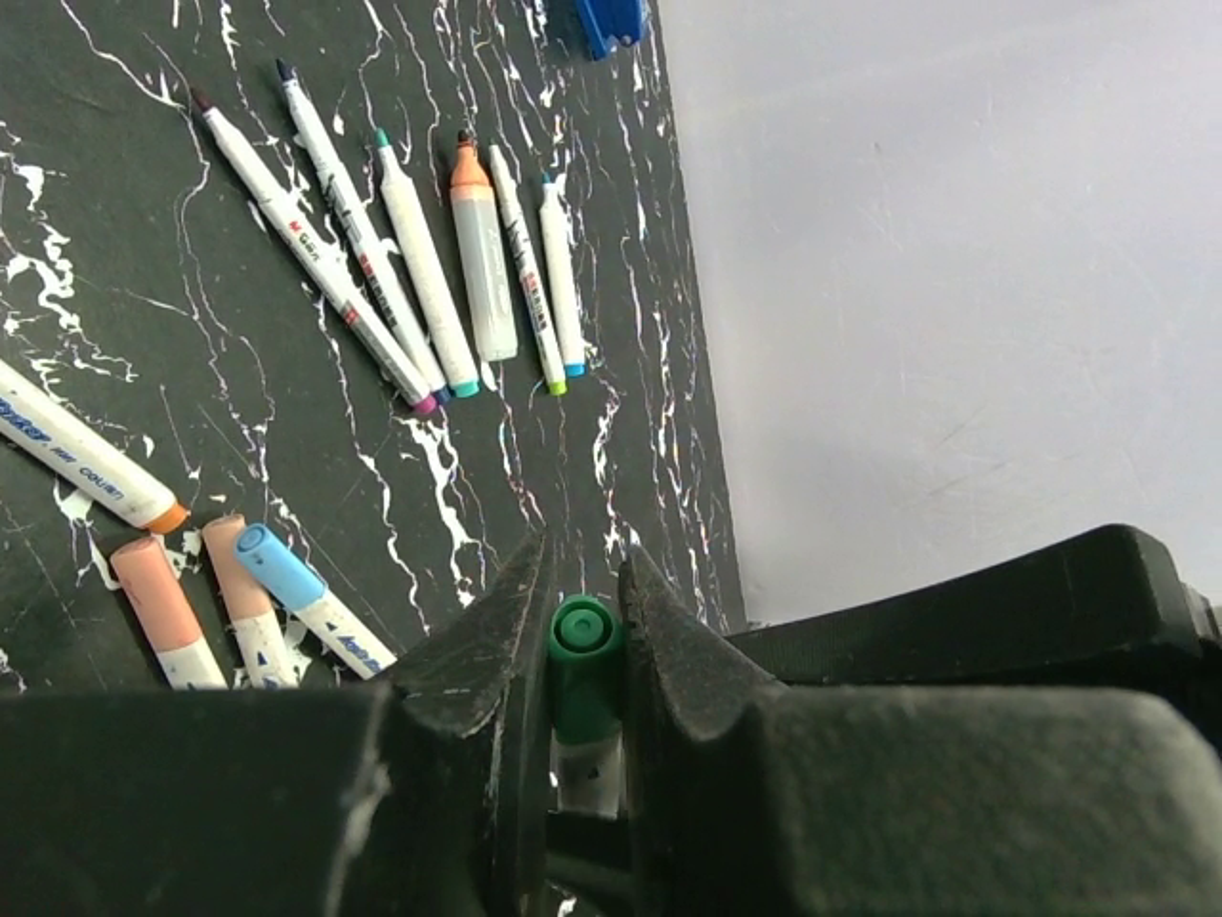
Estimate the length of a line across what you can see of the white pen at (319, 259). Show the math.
Physical span ≈ 13.4 cm
Edges: (193, 89), (430, 410)
Span in the image = √((430 - 193)² + (410 - 89)²) = 399 px
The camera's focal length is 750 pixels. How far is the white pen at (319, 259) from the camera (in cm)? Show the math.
Depth = focal length · physical span / span in the image = 750 · 13.4 / 399 = 25.2 cm
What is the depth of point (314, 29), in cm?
27.0
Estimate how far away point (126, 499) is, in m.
0.19
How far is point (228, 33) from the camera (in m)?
0.24
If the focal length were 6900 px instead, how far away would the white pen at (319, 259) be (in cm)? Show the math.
Depth = focal length · physical span / span in the image = 6900 · 13.4 / 399 = 231.7 cm
